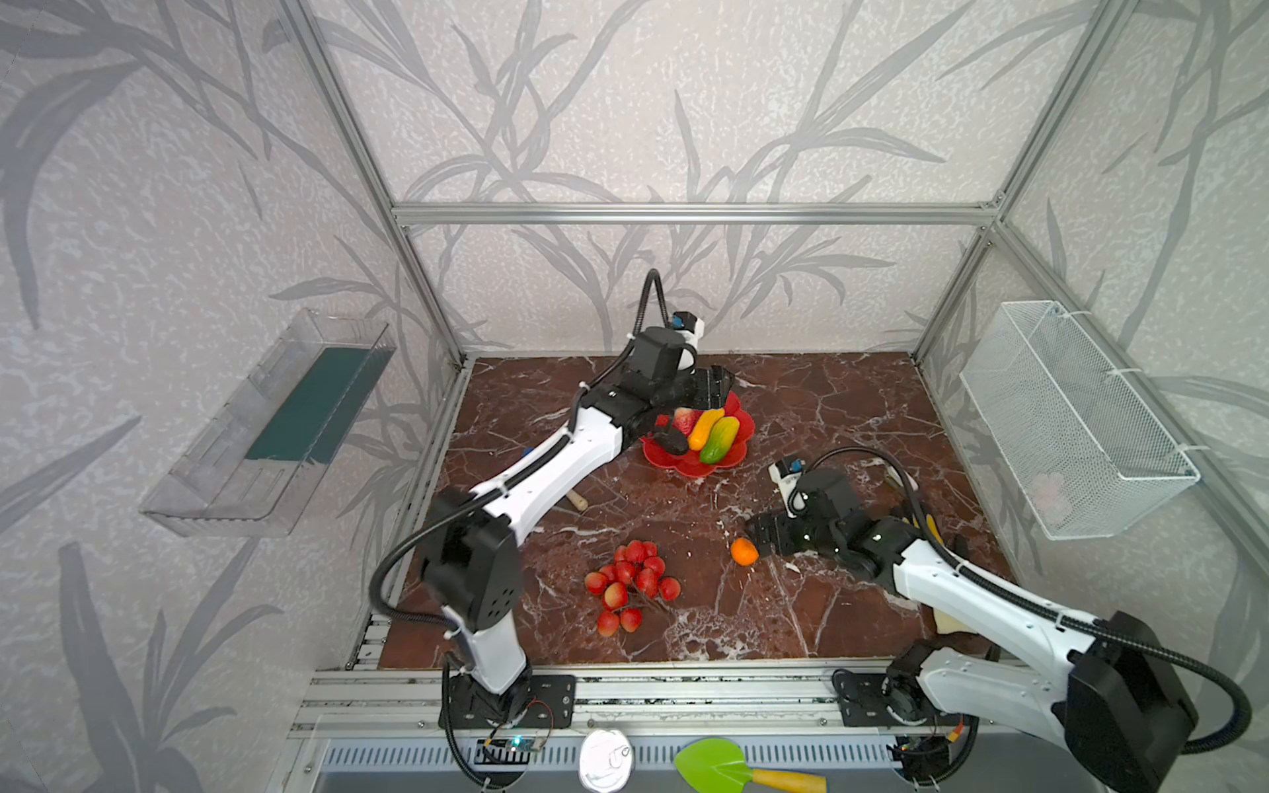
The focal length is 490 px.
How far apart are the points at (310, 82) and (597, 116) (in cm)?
44.7
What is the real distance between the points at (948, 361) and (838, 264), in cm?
38.2
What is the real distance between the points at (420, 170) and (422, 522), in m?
0.67
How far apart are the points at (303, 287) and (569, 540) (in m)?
0.61
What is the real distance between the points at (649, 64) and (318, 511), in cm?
90.8
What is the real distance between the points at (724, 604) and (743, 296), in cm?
67.7
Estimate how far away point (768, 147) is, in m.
0.90
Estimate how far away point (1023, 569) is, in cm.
94.0
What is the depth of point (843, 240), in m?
1.04
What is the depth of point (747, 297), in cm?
115.3
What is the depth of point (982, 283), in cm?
105.8
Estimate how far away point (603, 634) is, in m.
0.81
